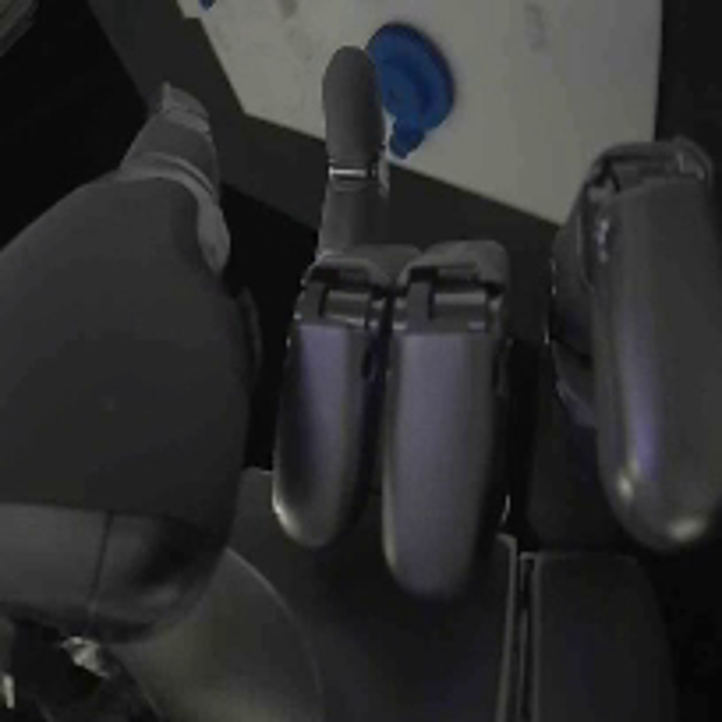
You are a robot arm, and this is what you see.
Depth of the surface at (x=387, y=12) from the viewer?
25.1cm
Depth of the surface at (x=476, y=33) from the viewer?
22.6cm
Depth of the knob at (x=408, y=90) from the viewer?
26.2cm
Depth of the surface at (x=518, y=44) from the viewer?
21.6cm
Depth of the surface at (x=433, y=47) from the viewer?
24.7cm
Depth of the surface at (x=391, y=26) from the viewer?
25.3cm
